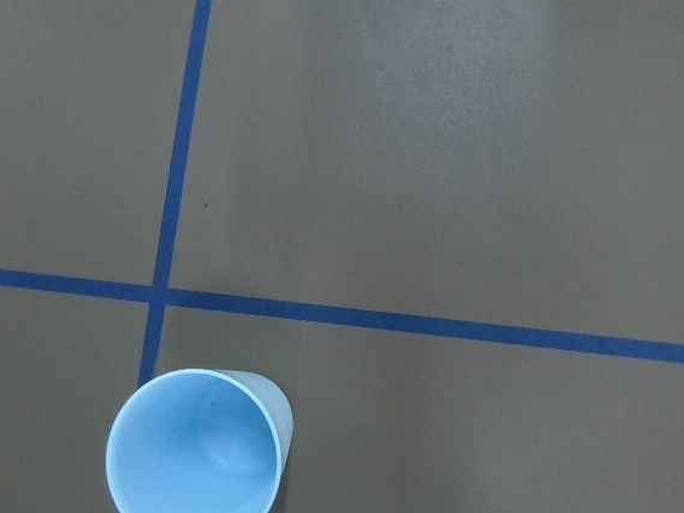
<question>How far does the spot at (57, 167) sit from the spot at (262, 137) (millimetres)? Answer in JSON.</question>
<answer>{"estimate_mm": 131}</answer>
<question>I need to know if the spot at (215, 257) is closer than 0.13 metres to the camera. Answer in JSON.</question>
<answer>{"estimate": false}</answer>
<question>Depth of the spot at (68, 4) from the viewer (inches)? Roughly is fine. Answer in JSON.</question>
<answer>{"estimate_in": 14}</answer>
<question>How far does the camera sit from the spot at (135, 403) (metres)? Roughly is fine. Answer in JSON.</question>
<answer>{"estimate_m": 0.25}</answer>
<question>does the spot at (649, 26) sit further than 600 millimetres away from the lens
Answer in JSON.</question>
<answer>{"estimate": false}</answer>
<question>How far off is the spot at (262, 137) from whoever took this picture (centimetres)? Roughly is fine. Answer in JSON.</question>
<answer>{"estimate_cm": 34}</answer>
